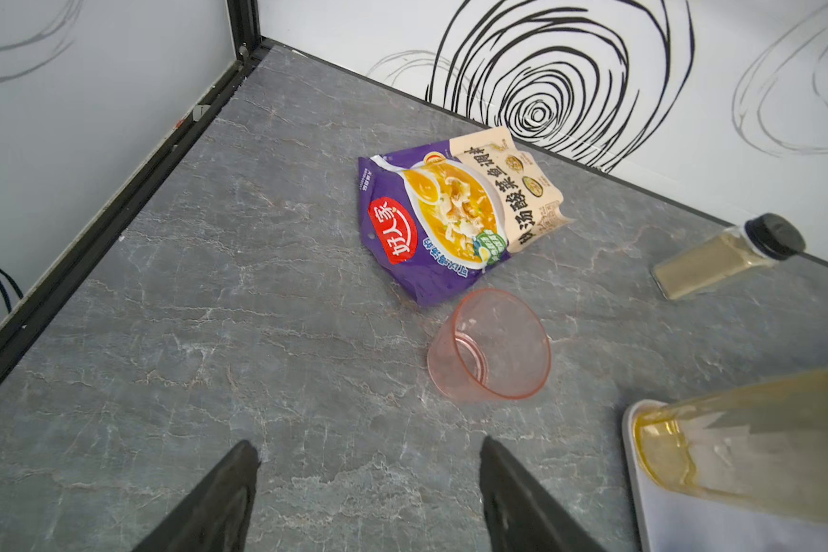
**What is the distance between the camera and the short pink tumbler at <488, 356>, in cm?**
29 centimetres

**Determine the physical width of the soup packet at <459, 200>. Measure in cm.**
15 centimetres

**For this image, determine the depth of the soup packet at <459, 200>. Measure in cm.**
35 centimetres

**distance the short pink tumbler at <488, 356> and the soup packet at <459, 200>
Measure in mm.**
157 millimetres

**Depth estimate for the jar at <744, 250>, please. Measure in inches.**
12 inches

